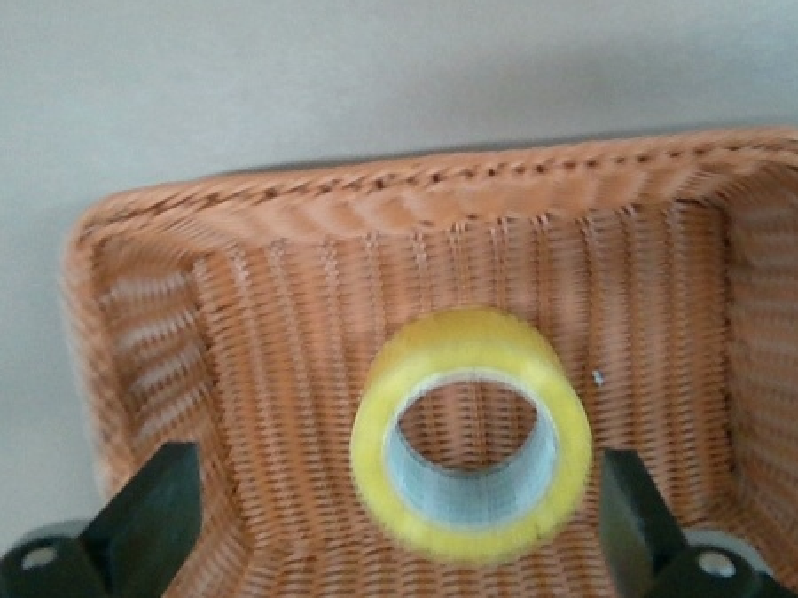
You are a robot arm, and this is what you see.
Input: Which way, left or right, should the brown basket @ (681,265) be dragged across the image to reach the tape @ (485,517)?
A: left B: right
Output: A
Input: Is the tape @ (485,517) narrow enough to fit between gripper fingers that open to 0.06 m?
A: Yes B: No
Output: B
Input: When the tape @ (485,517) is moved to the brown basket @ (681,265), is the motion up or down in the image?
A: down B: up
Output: B
